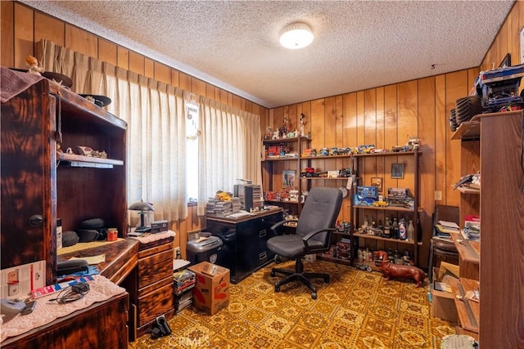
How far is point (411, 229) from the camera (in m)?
2.855
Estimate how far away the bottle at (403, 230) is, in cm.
286.1
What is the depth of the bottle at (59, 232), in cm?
147.7
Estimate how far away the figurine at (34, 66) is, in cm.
125.2
